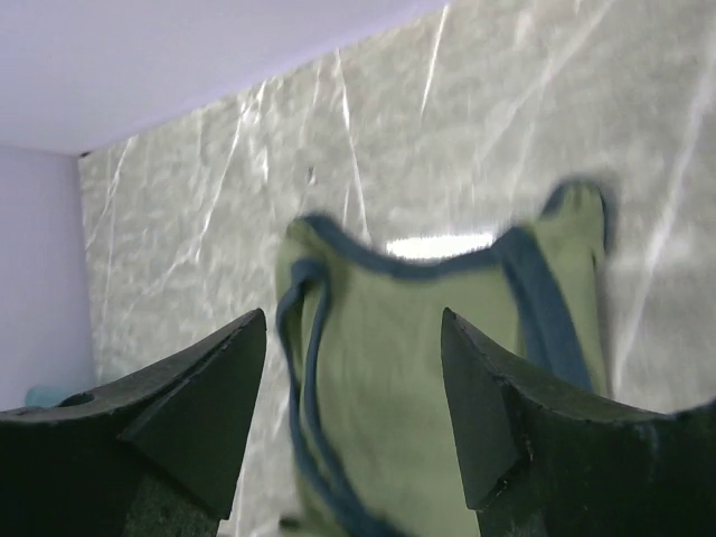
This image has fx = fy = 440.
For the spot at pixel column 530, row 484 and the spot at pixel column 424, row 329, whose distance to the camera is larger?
spot at pixel column 424, row 329
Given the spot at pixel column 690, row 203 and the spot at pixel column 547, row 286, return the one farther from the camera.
spot at pixel column 547, row 286
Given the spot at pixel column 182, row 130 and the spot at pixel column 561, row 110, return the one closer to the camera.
spot at pixel column 561, row 110
